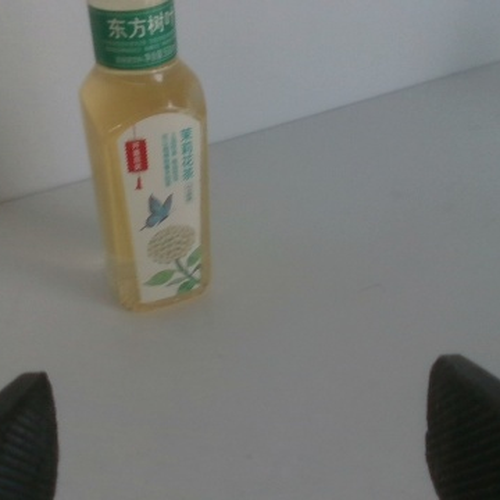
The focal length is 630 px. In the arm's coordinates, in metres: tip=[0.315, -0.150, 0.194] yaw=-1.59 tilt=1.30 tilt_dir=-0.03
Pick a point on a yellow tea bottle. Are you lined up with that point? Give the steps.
Yellow tea bottle: pixel (142, 89)
Going straight down, the gripper lands: below the image
Offset right in the image ≈ -0.041 m
Offset up in the image ≈ 0.211 m
Image right, in the arm's axes = (cos(yaw), sin(yaw)) = (cos(-1.59), sin(-1.59)) = (-0.019, -1.000)
Image up, in the arm's axes = (-sin(yaw), cos(yaw)) = (1.000, -0.019)
Move = offset right × image right + offset up × image up = -0.041 × (-0.019, -1.000) + 0.211 × (1.000, -0.019) = (0.212, 0.037) m
Target = tip + move = (0.315, -0.150) + (0.212, 0.037) = (0.527, -0.113) m
Distance to move = √(0.212² + 0.037²) = 0.215 m
Lined up (within 0.02 m)? 0.215 ≥ 0.02, so no
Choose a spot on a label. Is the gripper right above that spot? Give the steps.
Label: pixel (135, 40)
Going straight down, the gripper lands: below the image
Offset right in the image ≈ -0.043 m
Offset up in the image ≈ 0.214 m
Image right, in the arm's axes = (cos(yaw), sin(yaw)) = (cos(-1.59), sin(-1.59)) = (-0.019, -1.000)
Image up, in the arm's axes = (-sin(yaw), cos(yaw)) = (1.000, -0.019)
Move = offset right × image right + offset up × image up = -0.043 × (-0.019, -1.000) + 0.214 × (1.000, -0.019) = (0.215, 0.039) m
Target = tip + move = (0.315, -0.150) + (0.215, 0.039) = (0.530, -0.111) m
Distance to move = √(0.215² + 0.039²) = 0.219 m
Lined up (within 0.02 m)? 0.219 ≥ 0.02, so no
